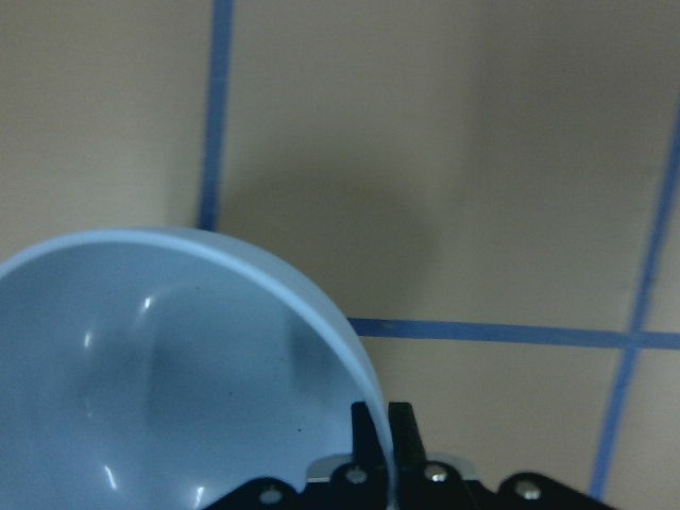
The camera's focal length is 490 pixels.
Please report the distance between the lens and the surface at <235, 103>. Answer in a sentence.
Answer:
The depth is 9.6in.
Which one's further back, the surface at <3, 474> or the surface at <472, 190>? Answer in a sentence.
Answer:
The surface at <472, 190> is further.
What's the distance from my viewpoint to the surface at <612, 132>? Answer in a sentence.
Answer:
It's 10.3in away.
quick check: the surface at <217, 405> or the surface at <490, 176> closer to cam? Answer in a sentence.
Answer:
The surface at <217, 405> is nearer the lens.
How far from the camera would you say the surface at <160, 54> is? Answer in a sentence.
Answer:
The depth is 9.4in.
